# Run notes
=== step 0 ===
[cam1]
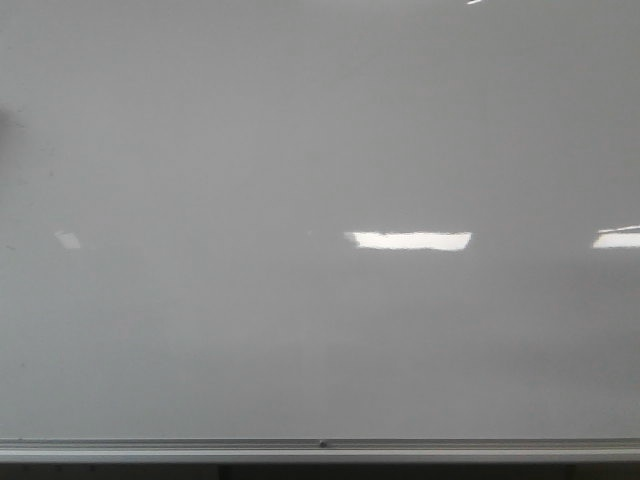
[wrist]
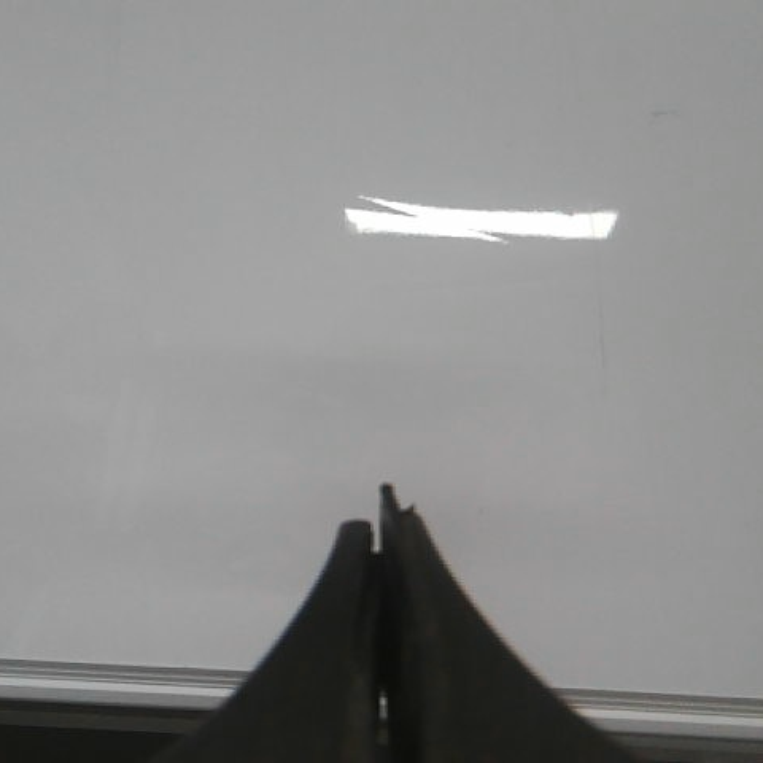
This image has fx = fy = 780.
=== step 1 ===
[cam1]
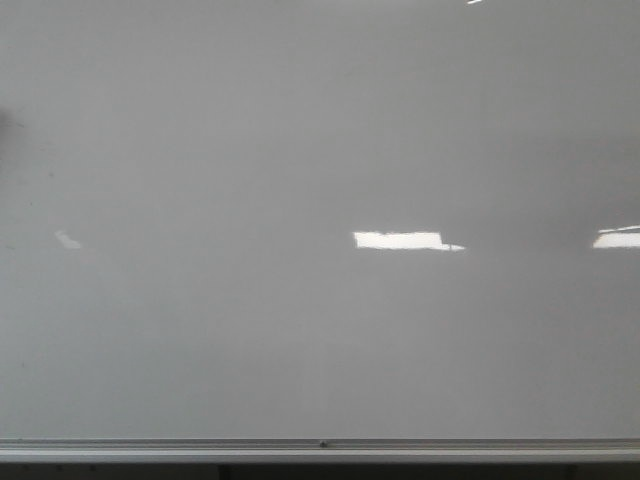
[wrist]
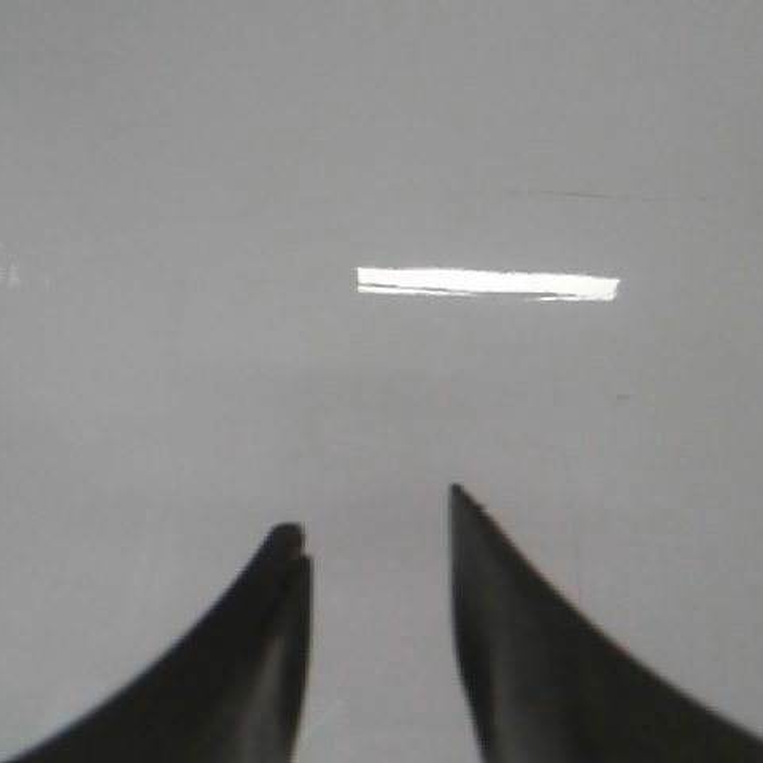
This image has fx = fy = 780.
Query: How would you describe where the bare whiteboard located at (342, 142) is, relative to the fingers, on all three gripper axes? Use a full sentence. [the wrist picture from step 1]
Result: In the end effector's own frame, reaching the bare whiteboard located at (342, 142) takes a move of 1.9 cm left, 3.7 cm up and 30.9 cm forward.
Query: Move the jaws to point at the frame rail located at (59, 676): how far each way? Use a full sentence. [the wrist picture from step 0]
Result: To point right at the frame rail located at (59, 676), I need to shift 14.7 cm left and 19.0 cm down.
